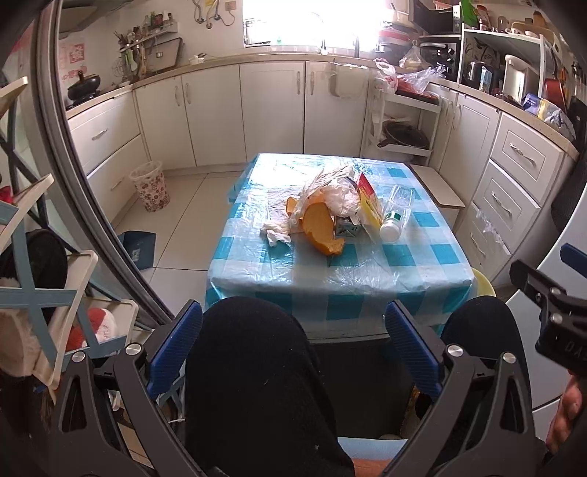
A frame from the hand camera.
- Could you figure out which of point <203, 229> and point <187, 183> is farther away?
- Point <187, 183>.
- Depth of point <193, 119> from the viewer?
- 46.9 inches.
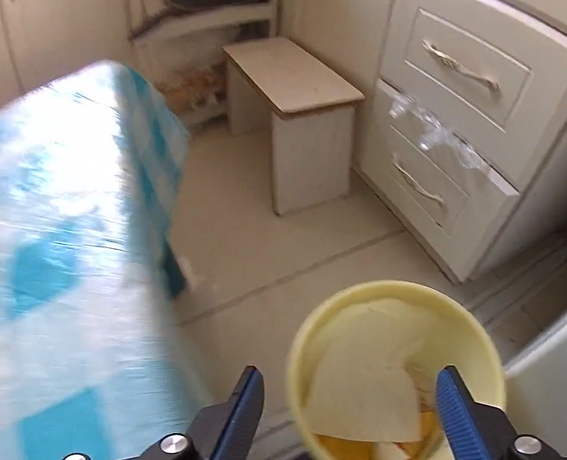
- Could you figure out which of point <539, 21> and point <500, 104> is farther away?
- Point <500, 104>.
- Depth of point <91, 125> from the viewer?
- 10.8 inches.
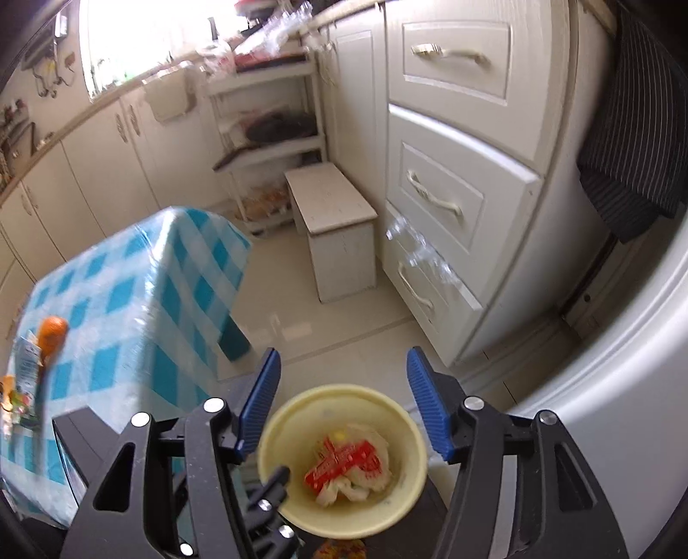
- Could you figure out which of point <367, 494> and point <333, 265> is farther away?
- Point <333, 265>.
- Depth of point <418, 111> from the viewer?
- 13.5 inches.
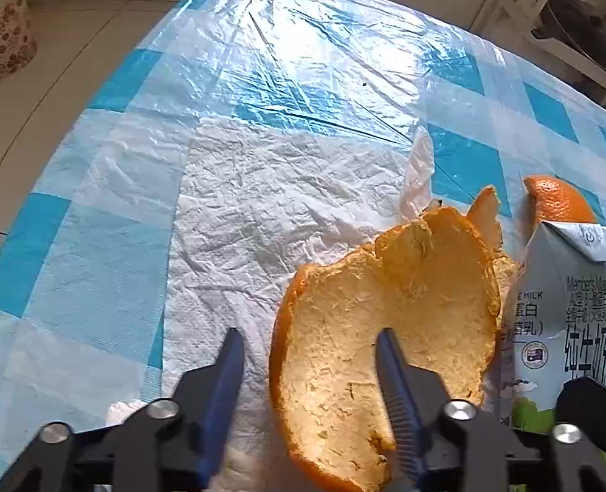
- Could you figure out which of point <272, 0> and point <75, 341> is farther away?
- Point <272, 0>.
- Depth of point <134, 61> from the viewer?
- 7.5 inches.
